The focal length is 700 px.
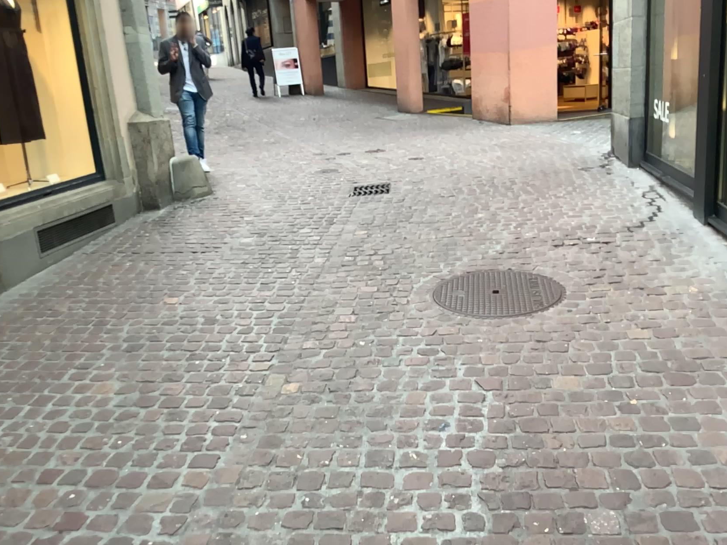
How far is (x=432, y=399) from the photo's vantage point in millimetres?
2793

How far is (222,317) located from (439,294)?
121 centimetres

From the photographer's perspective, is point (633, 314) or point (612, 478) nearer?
point (612, 478)

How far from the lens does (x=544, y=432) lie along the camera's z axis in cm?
249

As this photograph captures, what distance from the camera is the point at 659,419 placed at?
8.16 ft

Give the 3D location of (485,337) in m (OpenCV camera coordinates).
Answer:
(0.57, 0.30, 3.30)

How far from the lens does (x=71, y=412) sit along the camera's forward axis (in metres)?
2.93

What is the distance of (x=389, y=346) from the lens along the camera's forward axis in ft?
10.8

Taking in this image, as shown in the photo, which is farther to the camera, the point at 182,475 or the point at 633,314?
the point at 633,314

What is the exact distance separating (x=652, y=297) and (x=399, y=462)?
5.90 feet

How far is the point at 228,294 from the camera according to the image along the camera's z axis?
13.7 ft

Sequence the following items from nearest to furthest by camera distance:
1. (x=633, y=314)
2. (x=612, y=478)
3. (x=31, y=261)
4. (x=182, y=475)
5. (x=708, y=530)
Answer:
(x=708, y=530) < (x=612, y=478) < (x=182, y=475) < (x=633, y=314) < (x=31, y=261)

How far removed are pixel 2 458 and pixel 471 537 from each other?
1.79m

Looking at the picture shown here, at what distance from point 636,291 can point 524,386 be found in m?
1.16

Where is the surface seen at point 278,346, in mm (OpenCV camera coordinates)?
(-419, 366, 3415)

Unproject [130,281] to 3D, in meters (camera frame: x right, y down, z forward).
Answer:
(-1.52, 0.06, 4.49)

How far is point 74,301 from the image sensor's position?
4212mm

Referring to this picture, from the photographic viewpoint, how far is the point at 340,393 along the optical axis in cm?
292

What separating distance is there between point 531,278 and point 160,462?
232 cm

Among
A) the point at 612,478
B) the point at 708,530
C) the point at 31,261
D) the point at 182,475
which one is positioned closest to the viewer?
the point at 708,530

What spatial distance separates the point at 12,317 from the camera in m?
4.00

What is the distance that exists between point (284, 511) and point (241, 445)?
1.48 ft
